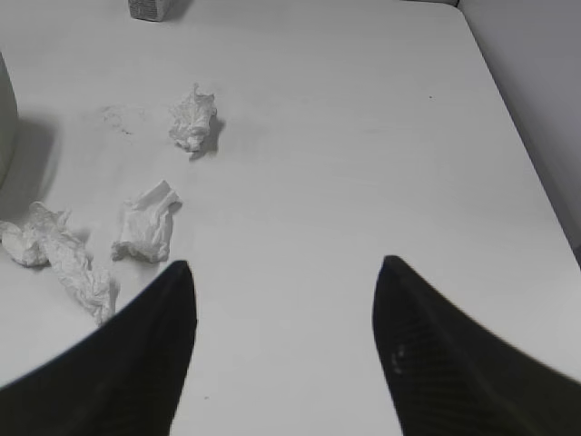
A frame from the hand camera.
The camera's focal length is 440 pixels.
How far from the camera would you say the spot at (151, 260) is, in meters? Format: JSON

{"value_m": 0.348}

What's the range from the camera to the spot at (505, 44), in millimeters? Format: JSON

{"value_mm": 564}

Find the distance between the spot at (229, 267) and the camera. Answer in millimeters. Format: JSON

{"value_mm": 355}

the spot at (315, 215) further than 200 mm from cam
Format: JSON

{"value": true}

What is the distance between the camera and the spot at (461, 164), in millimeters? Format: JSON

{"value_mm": 446}

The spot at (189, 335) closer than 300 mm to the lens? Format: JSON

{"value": true}

